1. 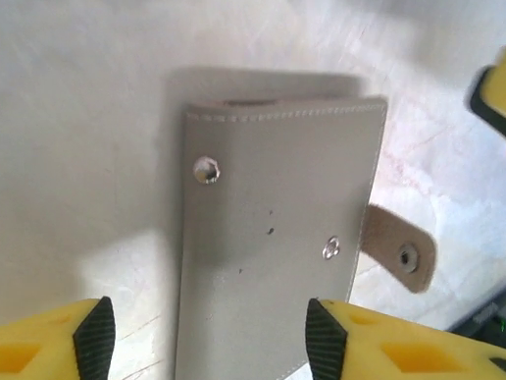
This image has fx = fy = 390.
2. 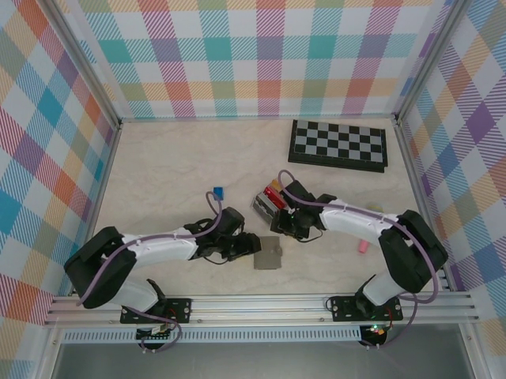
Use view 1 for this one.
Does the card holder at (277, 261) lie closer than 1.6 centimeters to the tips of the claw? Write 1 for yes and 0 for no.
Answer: 0
